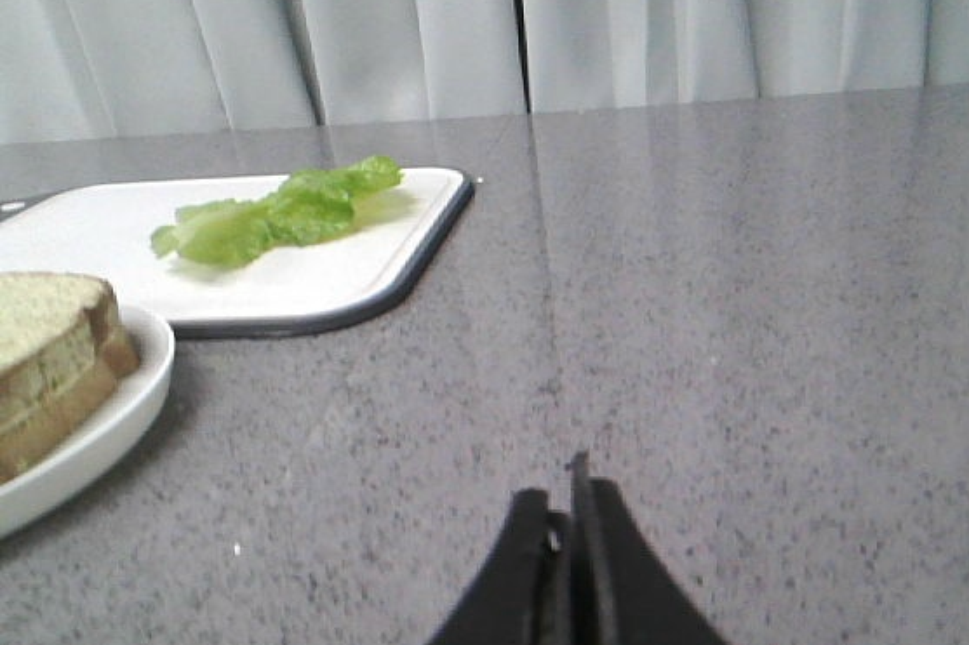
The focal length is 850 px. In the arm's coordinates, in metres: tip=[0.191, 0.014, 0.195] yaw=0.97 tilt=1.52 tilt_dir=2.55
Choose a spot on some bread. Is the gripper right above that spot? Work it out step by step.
Bread: pixel (66, 350)
Spot straight below the gripper: below the picture
Error right in the picture ≈ -0.188 m
Error up in the picture ≈ 0.188 m
Picture right, in the arm's axes = (cos(yaw), sin(yaw)) = (cos(0.97), sin(0.97)) = (0.565, 0.825)
Picture up, in the arm's axes = (-sin(yaw), cos(yaw)) = (-0.825, 0.565)
Move = error right * picture right + error up * picture up = -0.188 * (0.565, 0.825) + 0.188 * (-0.825, 0.565) = (-0.261, -0.049) m
Target = tip + move = (0.191, 0.014) + (-0.261, -0.049) = (-0.070, -0.035) m
Distance to move = sqrt((-0.261)^2 + (-0.049)^2) = 0.266 m
Lined up (within 0.02 m)? 0.266 >= 0.02, so no
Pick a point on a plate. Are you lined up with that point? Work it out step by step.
Plate: pixel (122, 419)
Spot straight below the gripper: below the picture
Error right in the picture ≈ -0.159 m
Error up in the picture ≈ 0.159 m
Picture right, in the arm's axes = (cos(yaw), sin(yaw)) = (cos(0.97), sin(0.97)) = (0.565, 0.825)
Picture up, in the arm's axes = (-sin(yaw), cos(yaw)) = (-0.825, 0.565)
Move = error right * picture right + error up * picture up = -0.159 * (0.565, 0.825) + 0.159 * (-0.825, 0.565) = (-0.221, -0.041) m
Target = tip + move = (0.191, 0.014) + (-0.221, -0.041) = (-0.030, -0.027) m
Distance to move = sqrt((-0.221)^2 + (-0.041)^2) = 0.225 m
Lined up (within 0.02 m)? 0.225 >= 0.02, so no
